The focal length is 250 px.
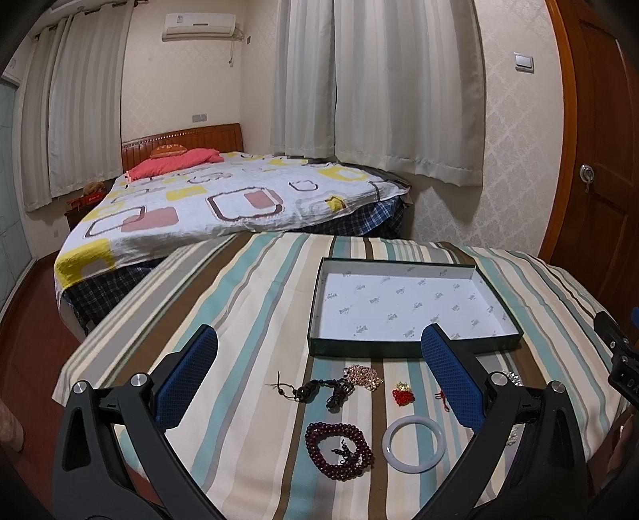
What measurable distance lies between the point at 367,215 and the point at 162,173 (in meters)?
1.72

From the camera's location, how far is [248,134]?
2418mm

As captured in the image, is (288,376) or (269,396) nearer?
(269,396)

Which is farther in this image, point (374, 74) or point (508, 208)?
point (374, 74)

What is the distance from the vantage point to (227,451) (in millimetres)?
177

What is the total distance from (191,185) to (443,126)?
45.55 inches

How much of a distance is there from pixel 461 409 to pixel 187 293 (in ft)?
1.51

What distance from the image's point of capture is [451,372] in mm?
78

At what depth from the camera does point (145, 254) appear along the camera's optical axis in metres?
0.55

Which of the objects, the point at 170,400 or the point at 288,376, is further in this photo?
the point at 288,376

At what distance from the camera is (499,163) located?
2.492 ft

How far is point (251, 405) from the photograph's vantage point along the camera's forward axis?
232 mm

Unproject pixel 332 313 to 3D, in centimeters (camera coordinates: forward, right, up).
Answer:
(38.0, 1.9, -8.5)

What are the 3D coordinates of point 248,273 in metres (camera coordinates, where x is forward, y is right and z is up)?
(0.477, -0.143, -0.029)

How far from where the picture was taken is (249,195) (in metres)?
0.87

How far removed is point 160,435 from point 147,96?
289.3 centimetres

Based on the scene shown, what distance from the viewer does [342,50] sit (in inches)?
39.19

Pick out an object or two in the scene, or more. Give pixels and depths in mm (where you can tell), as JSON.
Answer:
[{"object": "dark cord bracelet", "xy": [305, 393]}, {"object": "bed", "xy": [224, 199], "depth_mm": 812}, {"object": "red charm", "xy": [402, 393], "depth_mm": 240}, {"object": "rose-gold chain", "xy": [362, 375]}, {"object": "empty shallow green box", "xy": [399, 265], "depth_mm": 462}, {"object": "white bangle", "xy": [414, 444]}]
